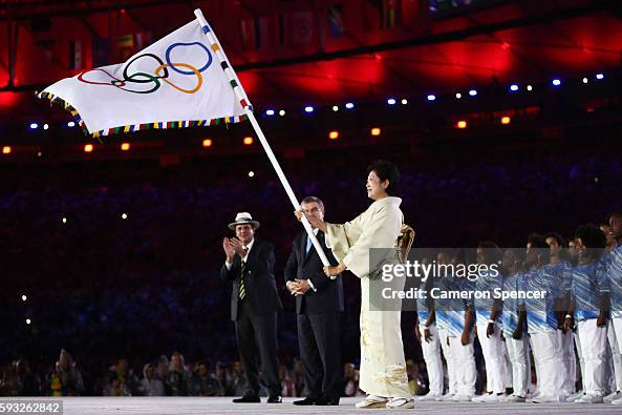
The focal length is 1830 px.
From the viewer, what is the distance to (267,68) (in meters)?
34.5

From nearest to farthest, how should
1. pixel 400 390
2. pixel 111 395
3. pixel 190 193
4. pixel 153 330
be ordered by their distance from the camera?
pixel 400 390 < pixel 111 395 < pixel 153 330 < pixel 190 193

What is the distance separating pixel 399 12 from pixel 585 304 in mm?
19270

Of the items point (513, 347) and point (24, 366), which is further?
point (24, 366)

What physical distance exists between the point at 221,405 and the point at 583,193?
2016 centimetres

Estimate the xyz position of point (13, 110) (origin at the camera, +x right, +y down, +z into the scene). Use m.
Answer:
(-5.74, -1.86, 35.22)

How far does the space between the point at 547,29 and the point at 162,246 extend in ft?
28.9

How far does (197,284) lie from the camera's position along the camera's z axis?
33.4 meters

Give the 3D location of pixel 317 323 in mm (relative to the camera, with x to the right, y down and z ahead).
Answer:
(49, 898, 14226)

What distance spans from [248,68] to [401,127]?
4343 mm

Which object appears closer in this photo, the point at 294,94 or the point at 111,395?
the point at 111,395

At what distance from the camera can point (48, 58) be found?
3513 cm

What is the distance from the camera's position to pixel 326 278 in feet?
47.2

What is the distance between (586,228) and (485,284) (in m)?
2.41

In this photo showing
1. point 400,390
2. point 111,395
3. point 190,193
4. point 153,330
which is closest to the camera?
point 400,390

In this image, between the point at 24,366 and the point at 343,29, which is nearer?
the point at 24,366

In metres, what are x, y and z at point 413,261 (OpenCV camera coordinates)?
(1.00, 0.52, 17.77)

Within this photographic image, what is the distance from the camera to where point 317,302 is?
1426 cm

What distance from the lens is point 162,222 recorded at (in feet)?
121

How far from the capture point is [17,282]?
34001mm

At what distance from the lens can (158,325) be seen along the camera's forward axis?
106 feet

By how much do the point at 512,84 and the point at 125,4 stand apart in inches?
286

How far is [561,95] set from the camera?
30.7 m
